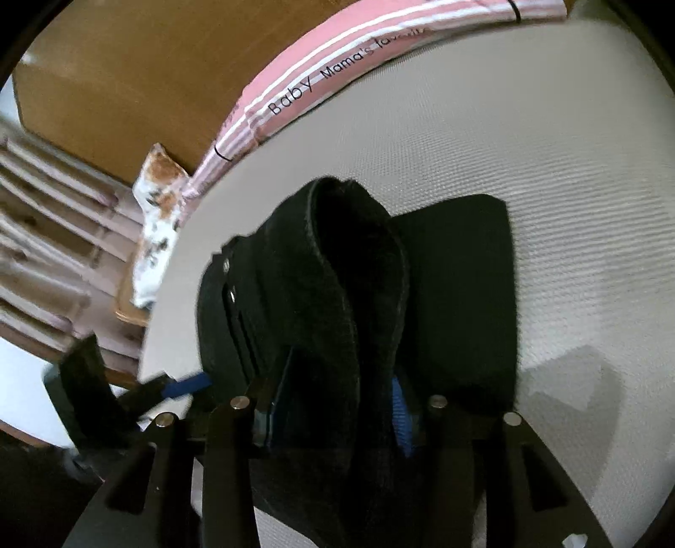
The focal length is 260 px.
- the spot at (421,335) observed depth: 12 centimeters.
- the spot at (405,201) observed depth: 16 centimeters.
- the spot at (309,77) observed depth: 29 centimeters.
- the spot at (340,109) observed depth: 28 centimeters.
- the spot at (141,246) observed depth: 90 centimeters.
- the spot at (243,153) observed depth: 47 centimeters.
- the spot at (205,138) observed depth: 66 centimeters.
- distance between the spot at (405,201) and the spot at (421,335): 9 centimeters.
